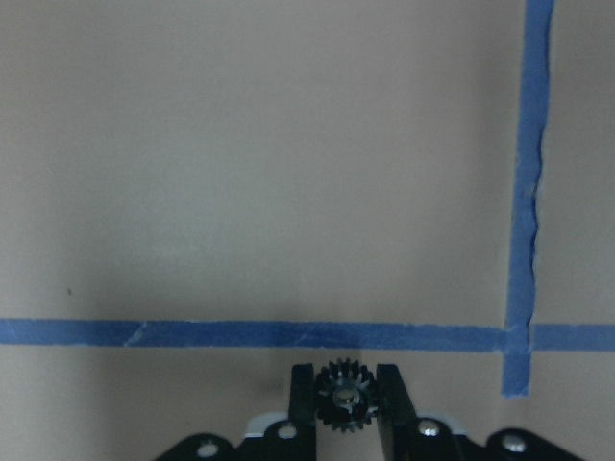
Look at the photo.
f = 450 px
**Let me know the depth of the spot at column 355, row 294. Answer in meters. Tell me briefly.**
Close to 0.184 m.

**how far away is the spot at column 136, row 347 from the spot at column 579, row 91
Answer in meters. Tell me briefly.**
My estimate is 0.207 m.

**If I'm looking through this camera, how far away is the spot at column 109, row 298? Answer in meters. Tell me briefly.**
It's about 0.188 m away.

